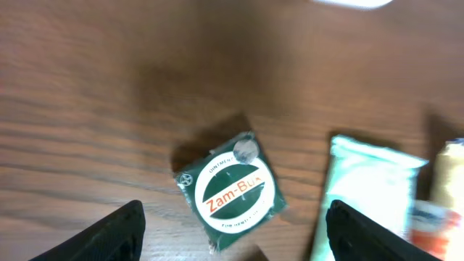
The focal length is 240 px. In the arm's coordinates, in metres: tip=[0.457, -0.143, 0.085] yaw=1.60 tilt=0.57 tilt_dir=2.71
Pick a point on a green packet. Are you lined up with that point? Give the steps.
Green packet: at (226, 183)
Going straight down, the gripper lands at: (205, 186)
Error right in the picture ≈ 0.014 m
Error up in the picture ≈ 0.002 m
Picture right, in the arm's axes = (cos(yaw), sin(yaw)) = (cos(1.60), sin(1.60)) = (-0.029, 1.000)
Picture up, in the arm's axes = (-sin(yaw), cos(yaw)) = (-1.000, -0.029)
Move = error right * picture right + error up * picture up = 0.014 * (-0.029, 1.000) + 0.002 * (-1.000, -0.029) = (-0.002, 0.014) m
New position = tip + move = (0.457, -0.143) + (-0.002, 0.014) = (0.455, -0.129) m
Distance to move = sqrt((-0.002)^2 + 0.014^2) = 0.014 m
Lined up (within 0.02 m)? 0.014 < 0.02, so yes
